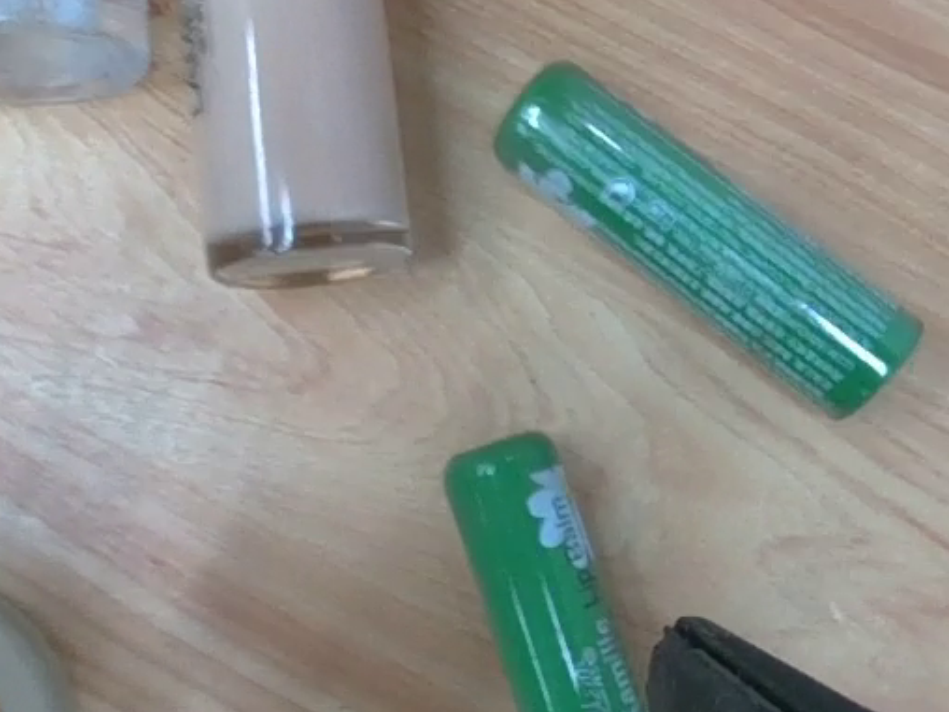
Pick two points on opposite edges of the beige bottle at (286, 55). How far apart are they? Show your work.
True span ≈ 2.8 cm
Opposite edges: (193, 67), (388, 44)
Apparent span = √((388 − 193)² + (67 − 44)²) = 196 px
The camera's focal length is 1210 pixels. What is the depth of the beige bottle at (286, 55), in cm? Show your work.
Depth = focal length × true span ÷ apparent span = 1210 × 2.8 ÷ 196 = 17.3 cm
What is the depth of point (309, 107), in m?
0.17
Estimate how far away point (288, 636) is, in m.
0.20
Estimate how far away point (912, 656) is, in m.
0.19
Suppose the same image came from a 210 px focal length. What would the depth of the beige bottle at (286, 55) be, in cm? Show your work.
Depth = focal length × true span ÷ apparent span = 210 × 2.8 ÷ 196 = 3.0 cm
